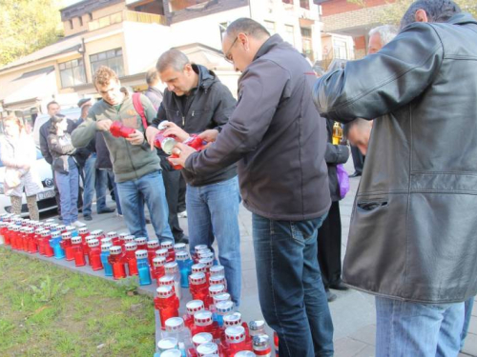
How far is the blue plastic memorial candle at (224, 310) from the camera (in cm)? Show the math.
Edge pixels: (230, 300), (215, 321)
True size: about 15.4 cm
Apparent size = sqrt((230 - 215)^2 + (321 - 300)^2) = 26 px
Focal length: about 420 px
Distance = focal length * true size / apparent size = 420 * 15.4 / 26 = 248.8 cm
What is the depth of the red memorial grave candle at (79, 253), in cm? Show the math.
Edge pixels: (76, 236), (80, 266)
True size: about 34.2 cm
Apparent size = sqrt((80 - 76)^2 + (266 - 236)^2) = 30 px
Distance = focal length * true size / apparent size = 420 * 34.2 / 30 = 478.8 cm
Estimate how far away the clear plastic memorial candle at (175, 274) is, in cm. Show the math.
Edge pixels: (171, 261), (179, 300)
True size: about 31.3 cm
Apparent size = sqrt((179 - 171)^2 + (300 - 261)^2) = 40 px
Distance = focal length * true size / apparent size = 420 * 31.3 / 40 = 328.6 cm
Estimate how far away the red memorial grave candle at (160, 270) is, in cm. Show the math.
Edge pixels: (157, 256), (157, 284)
True size: about 23.1 cm
Apparent size = 284 - 256 = 28 px
Distance = focal length * true size / apparent size = 420 * 23.1 / 28 = 346.5 cm
